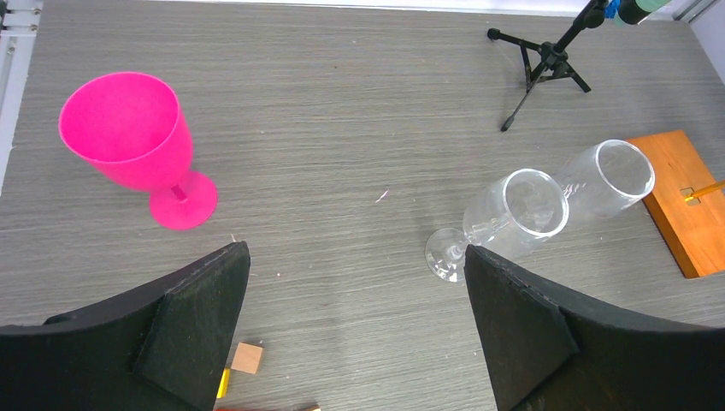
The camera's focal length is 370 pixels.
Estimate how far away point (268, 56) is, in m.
0.526
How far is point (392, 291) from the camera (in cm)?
43.0
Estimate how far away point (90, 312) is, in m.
0.079
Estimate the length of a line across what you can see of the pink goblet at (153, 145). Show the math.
Actual span ≈ 17.9 cm
Opposite edges: (82, 86), (216, 198)
Span in pixels = √((216 − 82)² + (198 − 86)²) = 175 px
